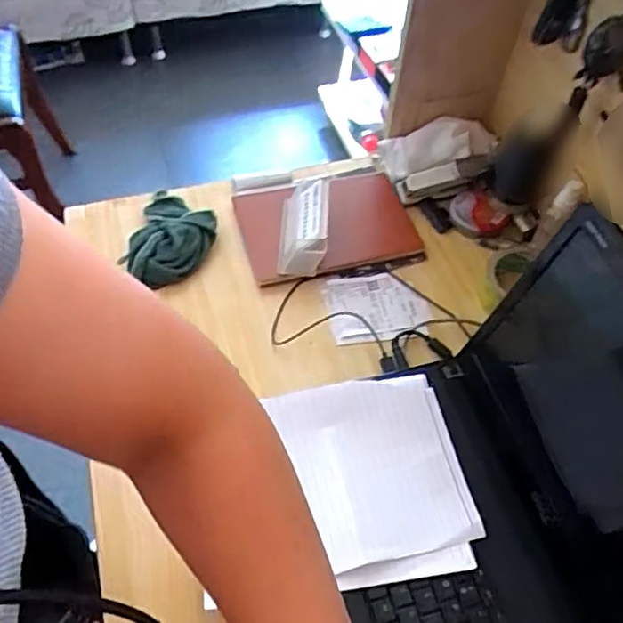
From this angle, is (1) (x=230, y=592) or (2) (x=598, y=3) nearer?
(1) (x=230, y=592)

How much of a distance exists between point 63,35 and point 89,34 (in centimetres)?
20.7

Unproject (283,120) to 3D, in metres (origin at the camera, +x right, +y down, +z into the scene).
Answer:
(-0.091, -0.617, 1.938)

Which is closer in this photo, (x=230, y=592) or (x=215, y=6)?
(x=230, y=592)

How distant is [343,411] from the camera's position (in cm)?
55.5

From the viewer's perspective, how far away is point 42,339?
26.3 cm

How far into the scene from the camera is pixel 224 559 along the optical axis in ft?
1.088

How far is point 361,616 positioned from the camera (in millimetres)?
479

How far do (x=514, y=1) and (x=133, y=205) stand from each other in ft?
1.639

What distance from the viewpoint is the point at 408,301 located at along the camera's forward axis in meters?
0.680

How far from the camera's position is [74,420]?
0.924ft

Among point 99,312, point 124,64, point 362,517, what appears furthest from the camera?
point 124,64

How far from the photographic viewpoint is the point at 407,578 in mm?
493

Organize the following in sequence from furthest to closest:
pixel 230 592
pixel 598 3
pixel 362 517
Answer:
pixel 598 3 → pixel 362 517 → pixel 230 592

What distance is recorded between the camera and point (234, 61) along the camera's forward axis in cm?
207.7

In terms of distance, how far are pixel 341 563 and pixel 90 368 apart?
31.0 cm

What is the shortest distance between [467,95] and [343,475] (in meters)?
0.507

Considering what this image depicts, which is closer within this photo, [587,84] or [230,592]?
[230,592]

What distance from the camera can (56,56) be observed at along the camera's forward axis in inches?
84.68

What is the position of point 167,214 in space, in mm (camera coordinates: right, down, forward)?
(-172, -117, 717)

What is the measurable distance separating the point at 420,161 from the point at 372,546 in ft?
1.532

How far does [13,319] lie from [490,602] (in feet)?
1.400

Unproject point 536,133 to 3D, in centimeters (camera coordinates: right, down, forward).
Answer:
(25.0, -19.9, 66.8)
